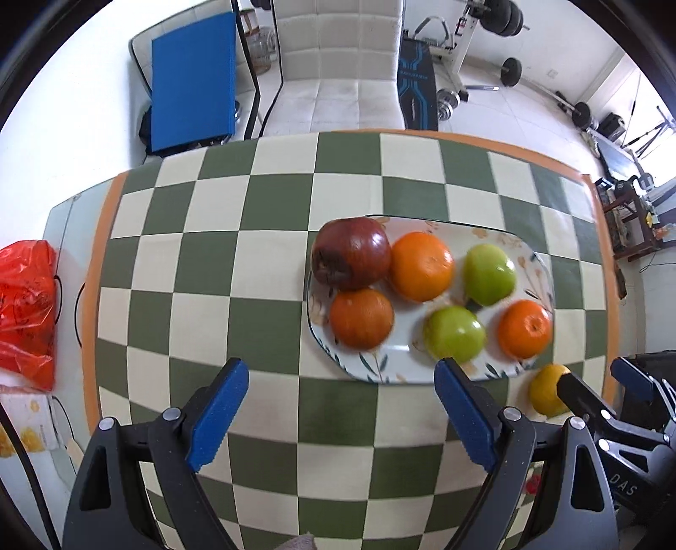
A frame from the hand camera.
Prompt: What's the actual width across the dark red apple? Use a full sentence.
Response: The physical width of the dark red apple comes out to 62 millimeters.

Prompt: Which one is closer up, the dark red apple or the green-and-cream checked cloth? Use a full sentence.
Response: Of the dark red apple and the green-and-cream checked cloth, the one in front from the camera's view is the dark red apple.

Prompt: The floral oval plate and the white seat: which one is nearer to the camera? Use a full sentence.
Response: Comparing the floral oval plate and the white seat, the smaller distance from the camera belongs to the floral oval plate.

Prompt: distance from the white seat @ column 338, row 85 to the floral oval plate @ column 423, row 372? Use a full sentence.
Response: As the crow flies, the white seat to the floral oval plate is 894 millimeters.

